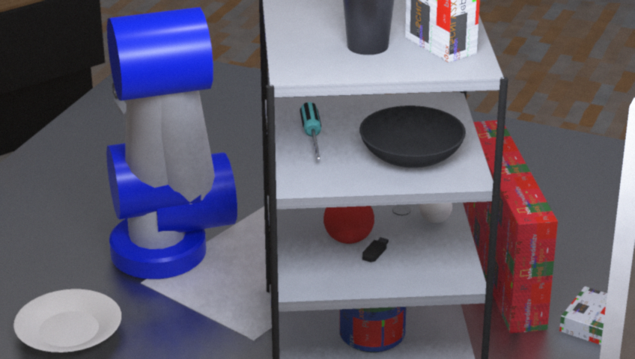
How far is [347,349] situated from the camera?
6.258 feet

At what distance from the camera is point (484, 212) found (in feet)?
6.721

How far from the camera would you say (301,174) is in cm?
172.4

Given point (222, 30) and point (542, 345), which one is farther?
point (222, 30)

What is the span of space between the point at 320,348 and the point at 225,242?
30.8 cm

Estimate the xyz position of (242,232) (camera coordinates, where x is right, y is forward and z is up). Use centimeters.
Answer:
(-11.2, 217.8, -7.9)

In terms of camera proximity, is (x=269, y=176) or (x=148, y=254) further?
(x=148, y=254)

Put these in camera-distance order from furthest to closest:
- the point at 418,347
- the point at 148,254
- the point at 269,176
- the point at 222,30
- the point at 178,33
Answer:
1. the point at 222,30
2. the point at 148,254
3. the point at 418,347
4. the point at 178,33
5. the point at 269,176

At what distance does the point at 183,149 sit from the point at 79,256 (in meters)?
0.292

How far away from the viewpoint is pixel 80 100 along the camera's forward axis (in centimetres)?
254.7

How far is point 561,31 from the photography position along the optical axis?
4.576m

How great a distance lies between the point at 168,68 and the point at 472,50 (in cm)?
38.1

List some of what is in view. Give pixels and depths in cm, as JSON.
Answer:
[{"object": "screwdriver", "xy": [311, 123], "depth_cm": 179.0}]

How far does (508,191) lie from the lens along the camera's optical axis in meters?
1.943

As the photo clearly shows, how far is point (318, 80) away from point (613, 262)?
39.0 cm

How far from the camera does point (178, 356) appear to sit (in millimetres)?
1921

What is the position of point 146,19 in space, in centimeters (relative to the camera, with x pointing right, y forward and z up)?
(-21.1, 180.4, 19.8)

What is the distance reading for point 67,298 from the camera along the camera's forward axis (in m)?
2.011
